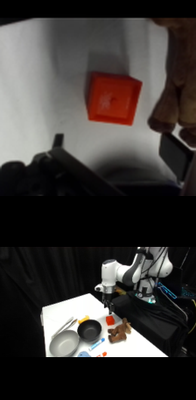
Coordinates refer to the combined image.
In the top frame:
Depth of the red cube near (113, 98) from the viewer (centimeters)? Seen from the camera, the red cube near (113, 98) lies at a depth of 22.2 cm.
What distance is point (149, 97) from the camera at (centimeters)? From the viewpoint of this photo, point (149, 97) is 28.1 cm away.
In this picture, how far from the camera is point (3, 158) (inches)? From where the picture was taken, point (3, 158) is about 10.7 in away.
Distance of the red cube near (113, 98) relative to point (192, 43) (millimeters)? The real-world distance between point (192, 43) and the red cube near (113, 98) is approximately 108 mm.
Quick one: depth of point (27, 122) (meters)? The distance between the lens and point (27, 122) is 0.264 m.
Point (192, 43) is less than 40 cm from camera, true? Yes.
